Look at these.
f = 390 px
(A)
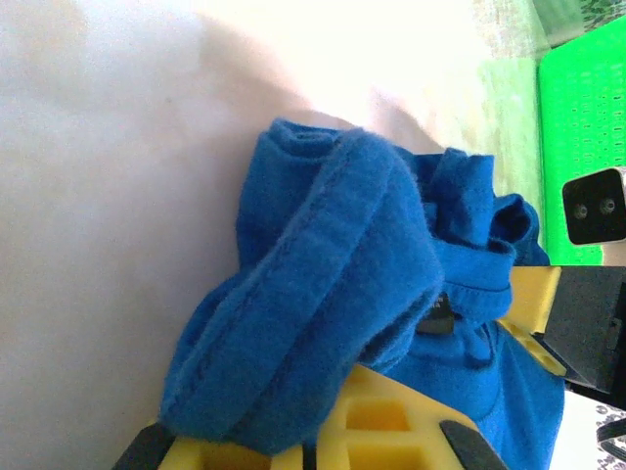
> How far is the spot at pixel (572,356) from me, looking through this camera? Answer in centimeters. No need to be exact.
17cm
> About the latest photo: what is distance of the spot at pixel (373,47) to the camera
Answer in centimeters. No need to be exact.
14cm
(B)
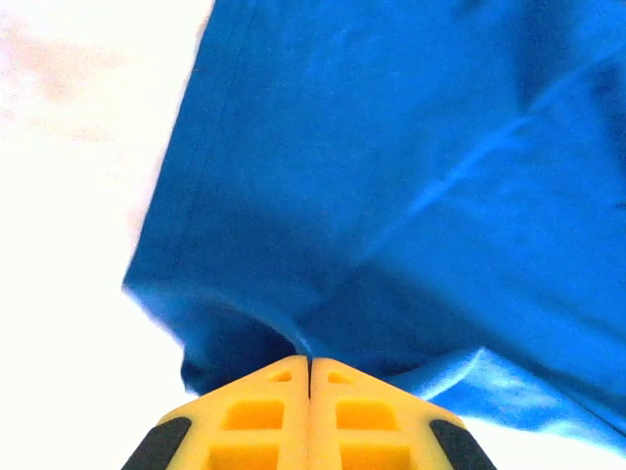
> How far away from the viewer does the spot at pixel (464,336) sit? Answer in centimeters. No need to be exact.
20cm
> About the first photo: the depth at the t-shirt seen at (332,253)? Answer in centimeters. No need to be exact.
6cm
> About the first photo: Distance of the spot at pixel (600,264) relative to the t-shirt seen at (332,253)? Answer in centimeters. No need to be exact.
45cm
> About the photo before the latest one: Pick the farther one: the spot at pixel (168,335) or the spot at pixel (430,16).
The spot at pixel (430,16)
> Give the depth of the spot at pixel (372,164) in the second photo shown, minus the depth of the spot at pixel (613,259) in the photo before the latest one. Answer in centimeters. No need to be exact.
-3cm
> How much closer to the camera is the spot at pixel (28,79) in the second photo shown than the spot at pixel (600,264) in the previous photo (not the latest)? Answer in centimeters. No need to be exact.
24cm
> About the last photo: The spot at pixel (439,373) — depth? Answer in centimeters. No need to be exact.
19cm
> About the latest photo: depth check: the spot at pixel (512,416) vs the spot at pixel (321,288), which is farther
The spot at pixel (512,416)
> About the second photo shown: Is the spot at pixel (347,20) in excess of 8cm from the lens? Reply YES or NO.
YES
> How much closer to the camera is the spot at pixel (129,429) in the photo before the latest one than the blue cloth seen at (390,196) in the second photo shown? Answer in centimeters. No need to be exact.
12cm
